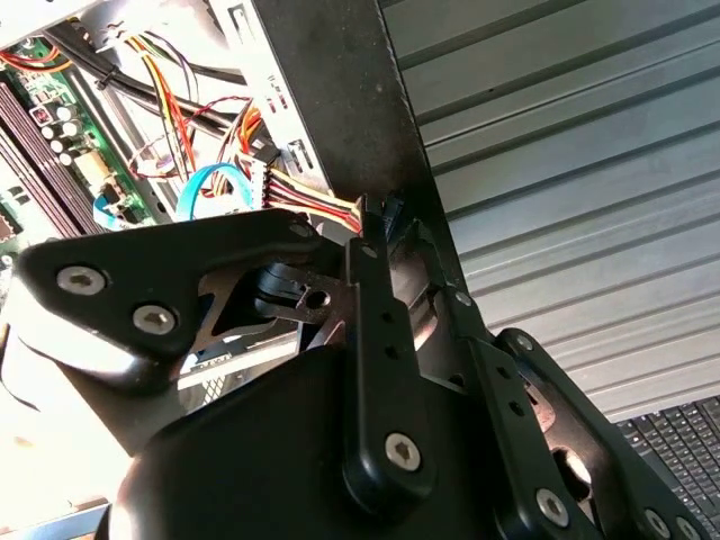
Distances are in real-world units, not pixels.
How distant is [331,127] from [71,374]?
0.11 m

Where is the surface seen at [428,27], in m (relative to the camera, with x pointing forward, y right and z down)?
(0.293, 0.046, -0.160)

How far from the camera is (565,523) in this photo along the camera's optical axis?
2.59 inches

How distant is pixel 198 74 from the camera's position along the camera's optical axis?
11.64 inches

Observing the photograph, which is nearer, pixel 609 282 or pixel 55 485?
pixel 55 485

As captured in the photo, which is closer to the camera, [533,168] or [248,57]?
[248,57]

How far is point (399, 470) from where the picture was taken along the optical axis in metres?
0.06

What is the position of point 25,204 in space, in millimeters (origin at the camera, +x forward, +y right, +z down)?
(320, -243, -46)

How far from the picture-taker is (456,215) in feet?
1.18

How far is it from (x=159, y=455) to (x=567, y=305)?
0.41 m

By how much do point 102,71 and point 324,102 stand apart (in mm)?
171

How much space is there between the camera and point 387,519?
6.2 cm

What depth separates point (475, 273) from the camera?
1.273 ft

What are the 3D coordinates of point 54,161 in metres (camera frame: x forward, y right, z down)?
(0.301, -0.208, -0.073)

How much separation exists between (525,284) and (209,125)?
290 mm

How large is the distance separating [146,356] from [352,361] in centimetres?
3.4

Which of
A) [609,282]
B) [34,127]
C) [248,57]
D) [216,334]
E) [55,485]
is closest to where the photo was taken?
[216,334]

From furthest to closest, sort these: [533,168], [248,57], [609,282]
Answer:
1. [609,282]
2. [533,168]
3. [248,57]

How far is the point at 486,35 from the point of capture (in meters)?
0.30

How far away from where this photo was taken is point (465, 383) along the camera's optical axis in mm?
96

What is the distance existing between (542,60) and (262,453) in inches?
12.94

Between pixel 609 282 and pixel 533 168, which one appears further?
pixel 609 282

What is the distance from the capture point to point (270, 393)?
7.3cm
